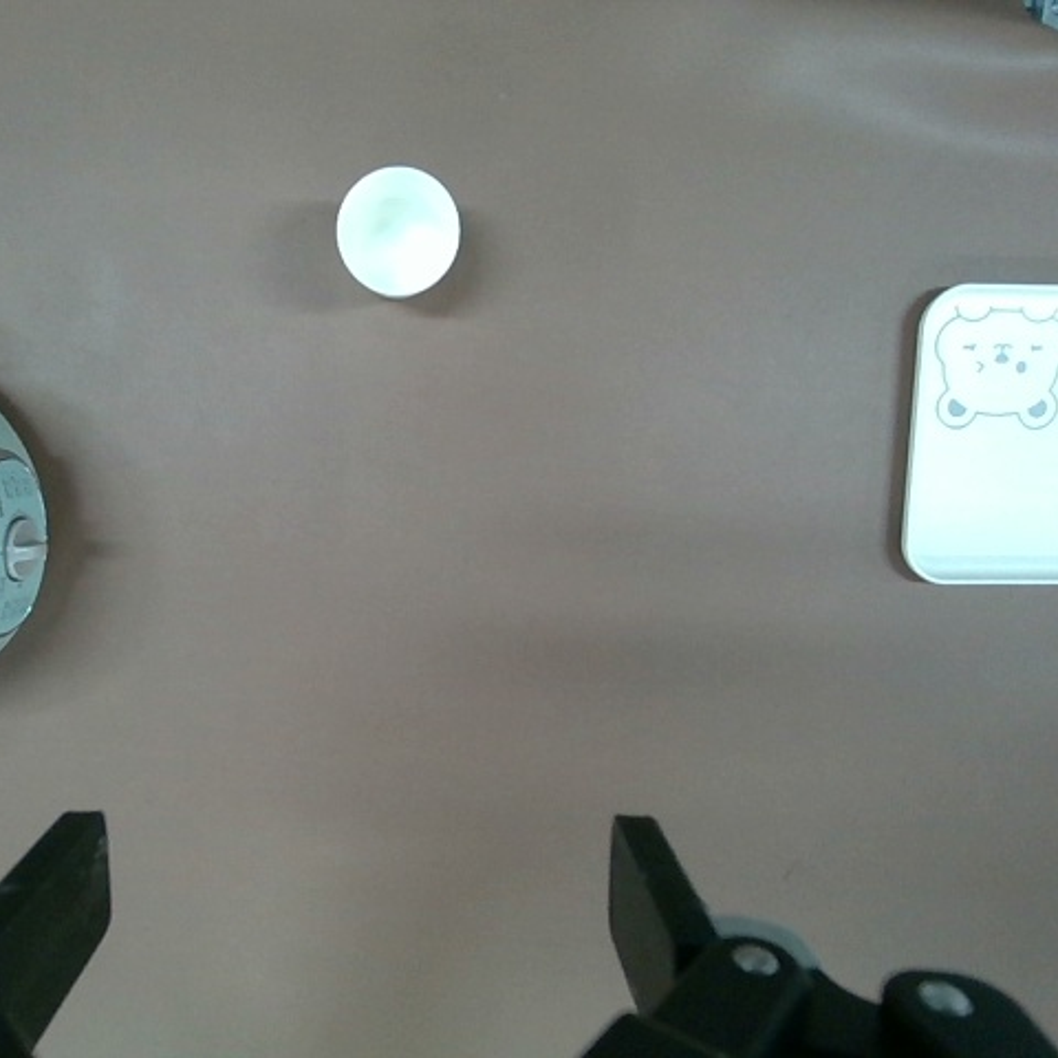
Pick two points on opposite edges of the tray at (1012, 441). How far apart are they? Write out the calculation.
Physical size ≈ 22.2 cm
Edge pixels: (1005, 285), (1005, 583)
Size in the image = 583 - 285 = 298 px
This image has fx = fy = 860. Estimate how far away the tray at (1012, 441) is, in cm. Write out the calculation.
Depth = focal length * physical size / size in the image = 860 * 22.2 / 298 = 64.1 cm
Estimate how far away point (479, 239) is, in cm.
61.1
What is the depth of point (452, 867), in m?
0.666
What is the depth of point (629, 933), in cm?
13.3
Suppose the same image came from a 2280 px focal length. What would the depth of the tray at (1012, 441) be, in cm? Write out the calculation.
Depth = focal length * physical size / size in the image = 2280 * 22.2 / 298 = 169.9 cm
